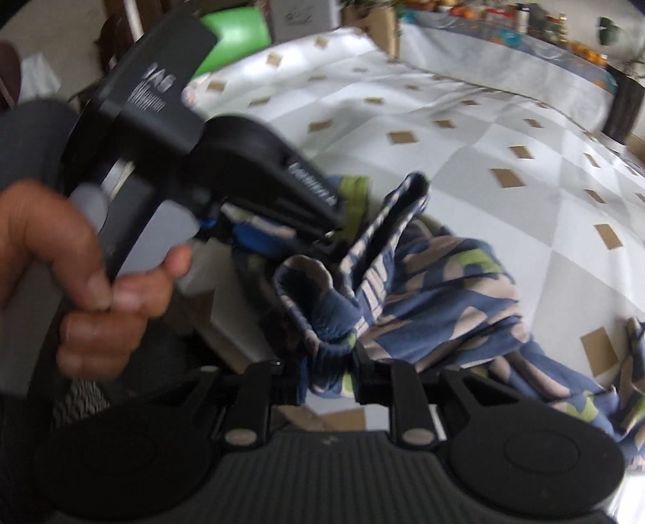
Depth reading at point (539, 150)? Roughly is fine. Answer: 452 millimetres
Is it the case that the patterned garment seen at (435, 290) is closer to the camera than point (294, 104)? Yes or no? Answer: yes
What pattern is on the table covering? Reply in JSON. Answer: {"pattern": "grey and white checks with small tan diamonds"}
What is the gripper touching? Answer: a patterned cloth
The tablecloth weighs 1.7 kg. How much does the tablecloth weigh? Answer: 1.7 kg
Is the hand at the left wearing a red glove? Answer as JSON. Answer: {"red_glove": false, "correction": "the hand is bare"}
